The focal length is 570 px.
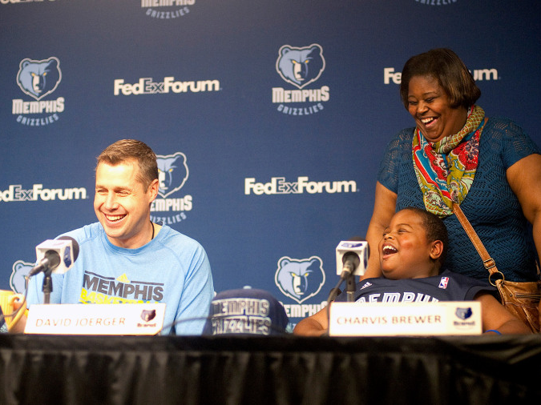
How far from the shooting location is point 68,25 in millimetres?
3681

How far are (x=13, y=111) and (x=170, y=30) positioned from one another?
1125 millimetres

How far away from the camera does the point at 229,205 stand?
11.1 ft

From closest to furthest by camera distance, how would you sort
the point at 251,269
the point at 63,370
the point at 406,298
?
the point at 63,370 → the point at 406,298 → the point at 251,269

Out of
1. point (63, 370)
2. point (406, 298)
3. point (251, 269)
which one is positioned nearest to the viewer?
point (63, 370)

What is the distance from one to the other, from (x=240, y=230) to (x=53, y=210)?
117 centimetres

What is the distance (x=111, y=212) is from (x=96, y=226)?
20 centimetres

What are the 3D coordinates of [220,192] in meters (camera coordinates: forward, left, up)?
(3.39, 0.30, 0.06)

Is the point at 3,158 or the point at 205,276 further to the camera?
the point at 3,158

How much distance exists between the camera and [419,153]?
2390 mm

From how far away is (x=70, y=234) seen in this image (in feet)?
7.59

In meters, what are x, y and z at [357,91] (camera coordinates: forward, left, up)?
(3.30, -0.50, 0.64)

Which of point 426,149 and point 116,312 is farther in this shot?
point 426,149

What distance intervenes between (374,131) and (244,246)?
100cm

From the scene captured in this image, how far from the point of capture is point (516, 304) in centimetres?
206

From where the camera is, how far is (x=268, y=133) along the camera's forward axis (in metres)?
3.38

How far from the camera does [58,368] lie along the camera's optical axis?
123cm

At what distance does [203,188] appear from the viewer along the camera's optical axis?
3407 mm

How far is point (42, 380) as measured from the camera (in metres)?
1.24

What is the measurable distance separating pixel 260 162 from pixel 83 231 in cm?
135

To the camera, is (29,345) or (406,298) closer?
(29,345)

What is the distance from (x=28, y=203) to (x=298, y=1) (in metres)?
2.06

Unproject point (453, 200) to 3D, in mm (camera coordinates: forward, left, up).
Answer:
(2271, -729, 8)
